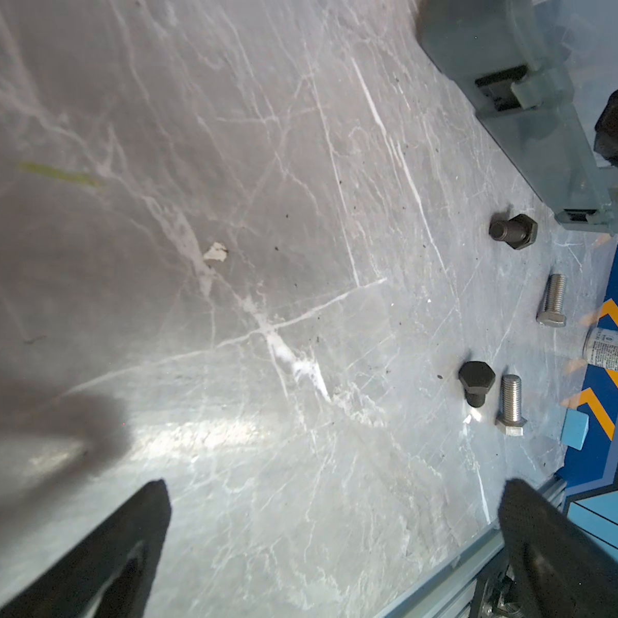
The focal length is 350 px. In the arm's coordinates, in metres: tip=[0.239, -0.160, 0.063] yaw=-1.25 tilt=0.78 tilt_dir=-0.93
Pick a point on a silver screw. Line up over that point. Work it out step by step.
Silver screw: pixel (552, 316)
Going straight down, the gripper lands at: (236, 421)
Offset right in the picture ≈ 0.337 m
Offset up in the picture ≈ -0.025 m, ignoring height (the point only appears above the landing spot because of the viewpoint)
Picture right, in the arm's axes = (cos(yaw), sin(yaw)) = (cos(-1.25), sin(-1.25)) = (0.315, -0.949)
Picture up, in the arm's axes = (-sin(yaw), cos(yaw)) = (0.949, 0.315)
Move = offset right × picture right + offset up × picture up = 0.337 × (0.315, -0.949) + (-0.025) × (0.949, 0.315) = (0.082, -0.328) m
Target = tip + move = (0.239, -0.160) + (0.082, -0.328) = (0.321, -0.488) m
Distance to move = √(0.082² + (-0.328)²) = 0.338 m
Lined up before moving (within 0.02 m)? 0.338 ≥ 0.02, so no
